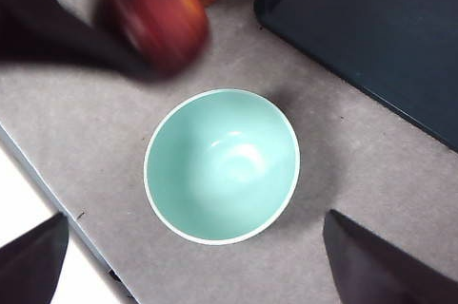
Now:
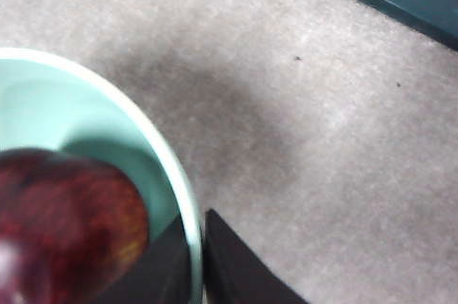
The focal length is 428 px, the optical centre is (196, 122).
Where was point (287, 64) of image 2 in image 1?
[337, 119]
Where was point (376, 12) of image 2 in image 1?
[378, 103]
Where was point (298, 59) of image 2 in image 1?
[342, 117]
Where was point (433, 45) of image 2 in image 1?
[400, 119]
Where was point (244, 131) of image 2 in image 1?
[314, 144]
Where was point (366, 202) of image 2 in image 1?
[365, 179]
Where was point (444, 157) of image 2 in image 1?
[400, 163]
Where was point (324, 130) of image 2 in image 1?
[350, 148]
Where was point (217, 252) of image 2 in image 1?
on the gripper
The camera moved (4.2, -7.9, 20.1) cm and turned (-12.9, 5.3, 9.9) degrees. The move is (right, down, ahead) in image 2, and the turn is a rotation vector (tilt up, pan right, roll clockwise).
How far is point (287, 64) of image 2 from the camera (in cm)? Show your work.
Match in image 1: (337, 119)
Lens distortion: small
Without the rotation = (337, 119) rotated by (12.9, -5.3, -9.9) degrees = (287, 1)
Disparity in y = 1 - 64 = -63 px
Pixels from centre = 1 - 122 = -121 px
Depth = (focal length × move down - pixels from centre × move ahead) / disparity = (428 × (-7.9) - (-121) × 20.1) / (-63) = (-3381.2 - (-2432.1)) / (-63) = -949.1 / (-63) = 15.1 cm
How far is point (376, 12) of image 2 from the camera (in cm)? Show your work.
Match in image 1: (378, 103)
Lens distortion: small
Without the rotation = (378, 103) rotated by (12.9, -5.3, -9.9) degrees = (325, -22)
Disparity in x = 325 - 376 = -51 px
Pixels from centre = 325 - 196 = 129 px
Depth = (focal length × move right - pixels from centre × move ahead) / disparity = (428 × 4.2 - 129 × 20.1) / (-51) = (1797.6 - 2592.9) / (-51) = -795.3 / (-51) = 15.6 cm
